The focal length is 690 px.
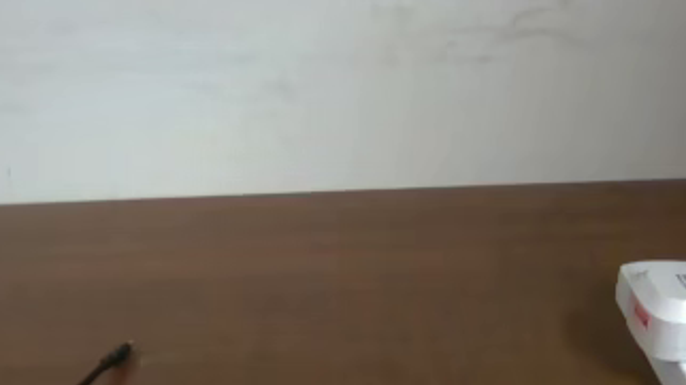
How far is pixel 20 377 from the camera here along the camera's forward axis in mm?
399

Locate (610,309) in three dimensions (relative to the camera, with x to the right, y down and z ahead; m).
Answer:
(0.167, 0.074, 0.438)

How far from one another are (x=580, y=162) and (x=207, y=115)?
1.078 feet

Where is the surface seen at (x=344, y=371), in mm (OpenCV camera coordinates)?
(0, 104, 393)

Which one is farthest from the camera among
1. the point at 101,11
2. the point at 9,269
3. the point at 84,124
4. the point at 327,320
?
the point at 84,124

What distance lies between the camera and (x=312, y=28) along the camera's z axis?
1.905 feet

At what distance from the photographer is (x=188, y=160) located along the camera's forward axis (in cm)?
62.6

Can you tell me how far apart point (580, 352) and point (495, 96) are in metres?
0.263

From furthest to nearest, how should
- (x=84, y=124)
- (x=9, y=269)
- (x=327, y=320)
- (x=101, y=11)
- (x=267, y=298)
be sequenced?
(x=84, y=124)
(x=101, y=11)
(x=9, y=269)
(x=267, y=298)
(x=327, y=320)

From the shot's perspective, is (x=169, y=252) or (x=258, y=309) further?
(x=169, y=252)

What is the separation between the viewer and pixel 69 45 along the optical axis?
1.928 ft

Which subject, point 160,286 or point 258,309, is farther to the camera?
point 160,286

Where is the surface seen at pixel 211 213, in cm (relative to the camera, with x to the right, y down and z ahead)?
(-11.5, 1.9, 60.4)

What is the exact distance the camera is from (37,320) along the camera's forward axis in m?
0.457

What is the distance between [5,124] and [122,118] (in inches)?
4.32

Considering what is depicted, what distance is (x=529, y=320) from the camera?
1.417ft

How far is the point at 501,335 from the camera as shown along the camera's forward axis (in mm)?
418

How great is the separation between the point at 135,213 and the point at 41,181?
104mm

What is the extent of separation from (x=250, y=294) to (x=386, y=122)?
21.2 centimetres

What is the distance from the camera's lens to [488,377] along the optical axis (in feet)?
1.253

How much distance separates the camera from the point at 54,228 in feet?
1.943

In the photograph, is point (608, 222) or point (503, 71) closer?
point (608, 222)

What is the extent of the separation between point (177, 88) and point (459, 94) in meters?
0.240
